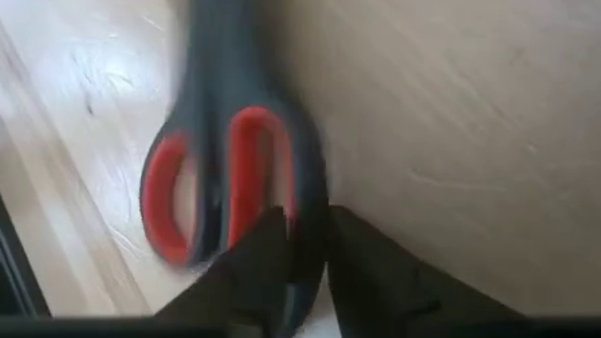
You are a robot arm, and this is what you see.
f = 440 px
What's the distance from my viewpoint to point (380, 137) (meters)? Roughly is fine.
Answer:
0.10 m
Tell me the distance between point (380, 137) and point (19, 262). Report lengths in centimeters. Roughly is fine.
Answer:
24 cm
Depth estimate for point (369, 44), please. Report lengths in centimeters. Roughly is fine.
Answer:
10 cm
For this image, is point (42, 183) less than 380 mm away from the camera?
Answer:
yes
